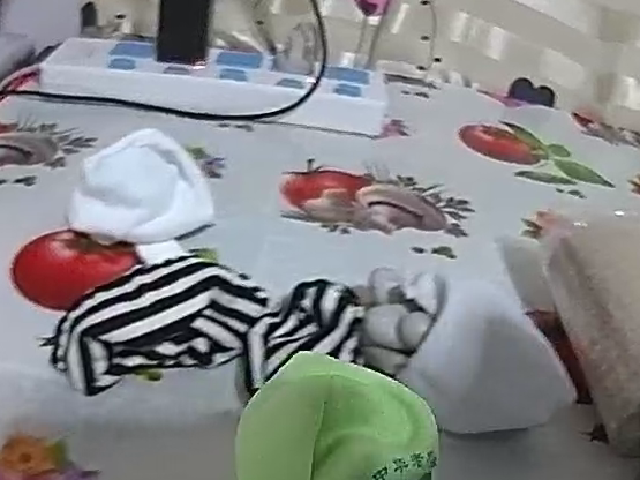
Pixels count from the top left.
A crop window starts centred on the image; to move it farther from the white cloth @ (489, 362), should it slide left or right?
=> Left
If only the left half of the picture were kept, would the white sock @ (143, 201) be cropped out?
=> No
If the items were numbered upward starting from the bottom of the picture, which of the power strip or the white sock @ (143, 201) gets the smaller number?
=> The white sock
